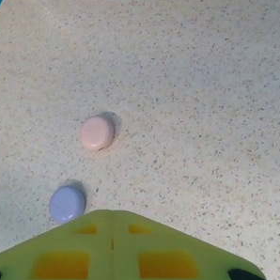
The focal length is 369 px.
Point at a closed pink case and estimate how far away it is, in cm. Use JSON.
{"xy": [99, 133], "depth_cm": 48.9}
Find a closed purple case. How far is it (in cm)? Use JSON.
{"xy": [67, 202], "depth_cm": 47.3}
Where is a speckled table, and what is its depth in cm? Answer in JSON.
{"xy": [275, 79], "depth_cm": 42.8}
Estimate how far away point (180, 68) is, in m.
0.50
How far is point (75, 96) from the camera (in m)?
0.56
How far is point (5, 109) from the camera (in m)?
0.63
